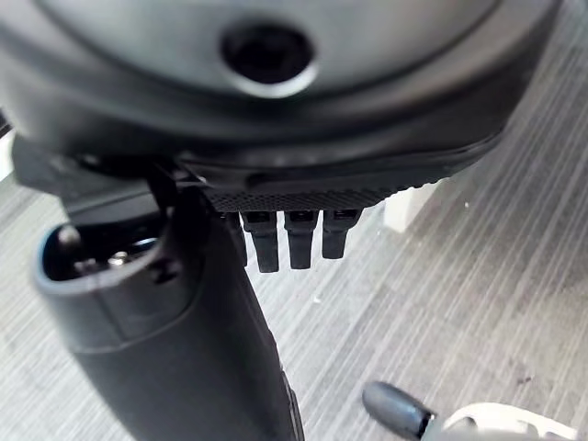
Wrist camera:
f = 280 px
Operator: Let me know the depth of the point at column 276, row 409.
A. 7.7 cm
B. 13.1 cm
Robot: A
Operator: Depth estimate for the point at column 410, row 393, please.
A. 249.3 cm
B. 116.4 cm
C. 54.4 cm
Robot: C
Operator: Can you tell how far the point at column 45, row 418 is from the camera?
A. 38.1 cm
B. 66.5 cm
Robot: B
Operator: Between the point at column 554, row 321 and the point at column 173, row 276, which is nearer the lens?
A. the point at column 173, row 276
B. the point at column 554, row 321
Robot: A
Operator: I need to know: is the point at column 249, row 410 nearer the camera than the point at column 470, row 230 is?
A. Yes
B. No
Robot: A
